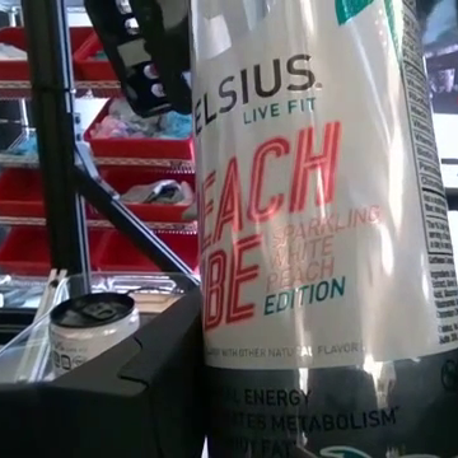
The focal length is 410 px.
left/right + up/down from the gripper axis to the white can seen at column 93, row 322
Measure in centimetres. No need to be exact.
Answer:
It's 14 cm left and 9 cm down.
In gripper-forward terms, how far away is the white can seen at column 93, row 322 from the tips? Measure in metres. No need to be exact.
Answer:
About 0.13 m along the axis.
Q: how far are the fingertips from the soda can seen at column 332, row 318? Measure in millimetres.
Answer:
Estimated at 38 mm.
